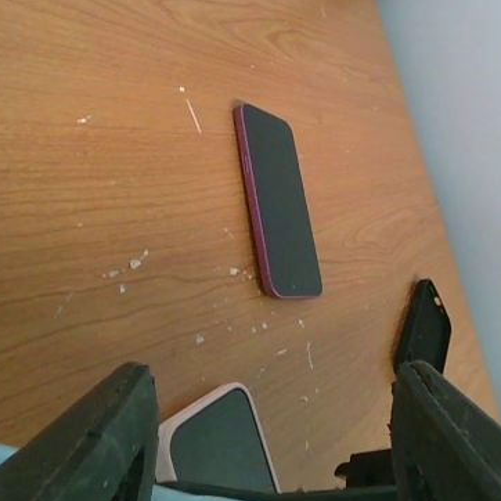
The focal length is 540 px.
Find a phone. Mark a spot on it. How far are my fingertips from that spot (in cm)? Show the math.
Where the fingertips would meet: pixel (274, 396), depth ≈ 9.5 cm
Phone: pixel (269, 161), depth ≈ 40.9 cm
Ahead = object depth - fingertip depth = 40.9 - 9.5 = 31.4 cm
Right of the fingertips ≈ 0.0 cm
Down from the fingertips ≈ -6.3 cm
Total distance = √(ahead² + right² + down²) = √(31.4² + 0.0² + (-6.3)²) = 32.0 cm
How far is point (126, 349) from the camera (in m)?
0.27
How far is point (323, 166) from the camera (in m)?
0.50
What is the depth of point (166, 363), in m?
0.28
